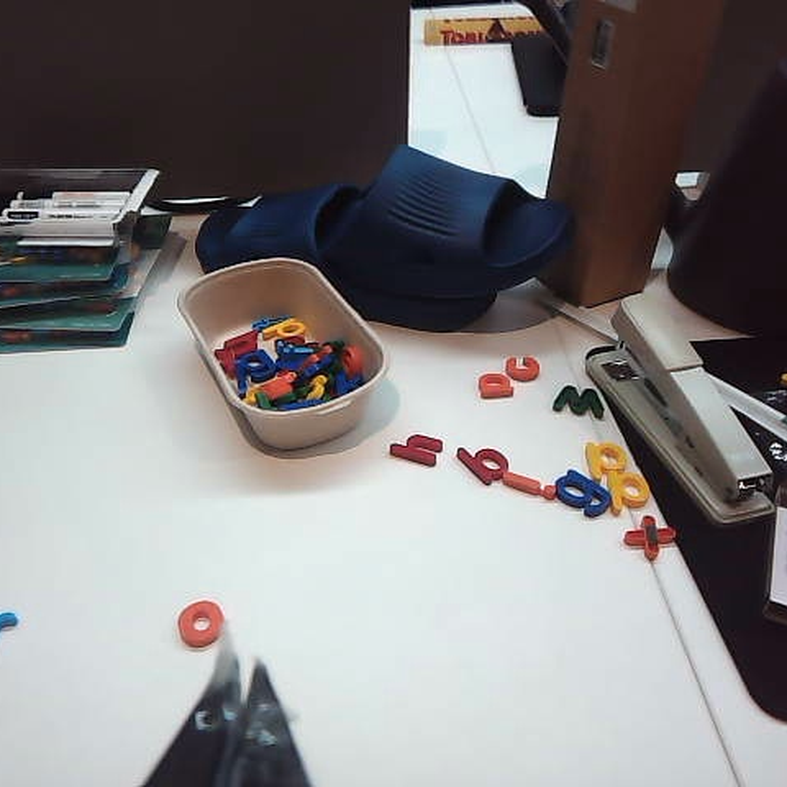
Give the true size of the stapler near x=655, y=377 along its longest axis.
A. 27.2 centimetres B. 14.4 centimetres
B

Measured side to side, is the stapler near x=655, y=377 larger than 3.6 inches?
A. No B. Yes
A

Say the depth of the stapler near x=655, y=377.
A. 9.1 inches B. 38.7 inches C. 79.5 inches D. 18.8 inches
D

